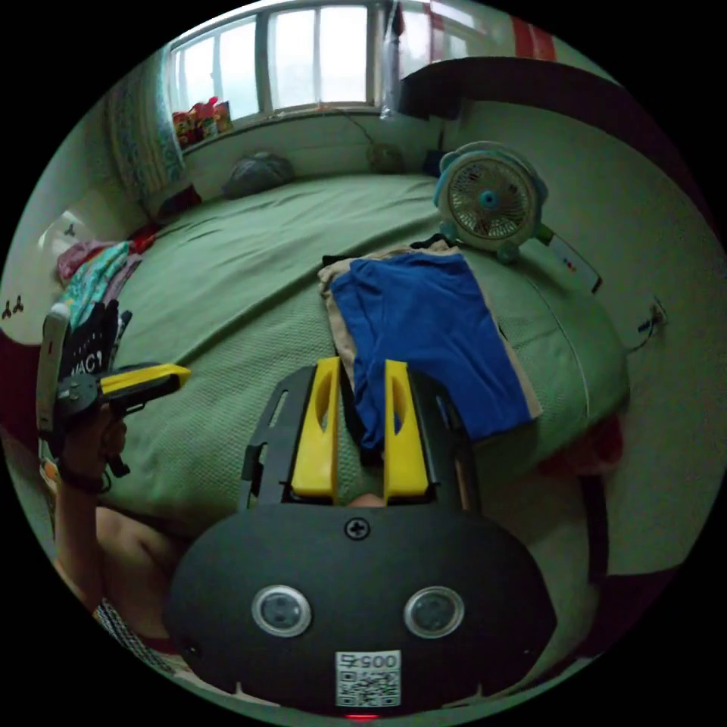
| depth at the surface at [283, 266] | 50 cm |
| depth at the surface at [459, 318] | 34 cm |
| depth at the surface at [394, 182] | 94 cm |
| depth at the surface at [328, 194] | 83 cm |
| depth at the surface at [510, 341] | 38 cm |
